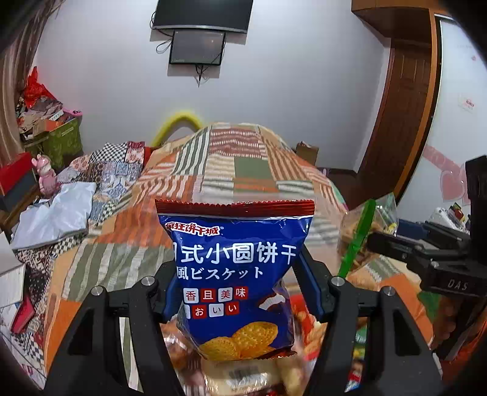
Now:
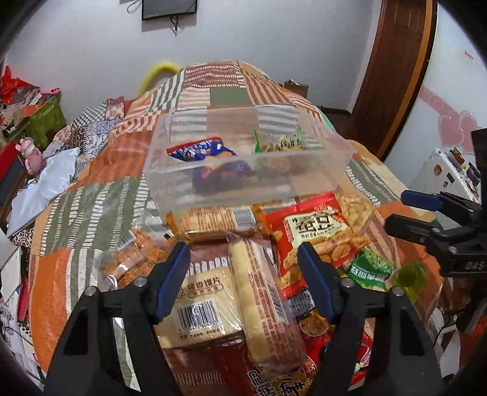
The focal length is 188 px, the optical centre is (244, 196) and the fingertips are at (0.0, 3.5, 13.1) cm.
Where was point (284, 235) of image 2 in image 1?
[307, 317]
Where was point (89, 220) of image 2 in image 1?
[124, 283]
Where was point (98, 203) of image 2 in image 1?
[133, 266]
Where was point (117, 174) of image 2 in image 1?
[150, 241]
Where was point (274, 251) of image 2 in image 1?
[298, 326]
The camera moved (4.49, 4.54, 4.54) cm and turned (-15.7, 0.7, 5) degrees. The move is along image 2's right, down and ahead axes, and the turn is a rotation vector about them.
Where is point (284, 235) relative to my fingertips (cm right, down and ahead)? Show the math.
Same point in image 1: (307, 317)
Lens distortion: too large to triangulate
Estimated depth ≈ 16.2 cm
Right of the camera = (x - centre x) * depth / focal length = (284 - 244) * 16.2 / 188 = 3.4 cm
Down from the camera = (y - centre y) * depth / focal length = (235 - 196) * 16.2 / 188 = 3.4 cm
Offset = (right, down, depth) - fingertips = (3.4, 3.4, 16.2) - (0.0, 3.5, 13.1) = (3.4, -0.1, 3.1) cm
Between the fingers? no
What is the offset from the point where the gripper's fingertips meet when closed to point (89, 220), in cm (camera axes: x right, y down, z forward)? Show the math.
Same point in image 1: (124, 283)
Lens distortion: too large to triangulate
Estimated depth ≈ 18.7 cm
Right of the camera ≈ -21.0 cm
Down from the camera ≈ 3.2 cm
Offset = (right, down, depth) - fingertips = (-21.0, 3.2, 18.7) - (0.0, 3.5, 13.1) = (-21.0, -0.3, 5.6) cm
Between the fingers? no
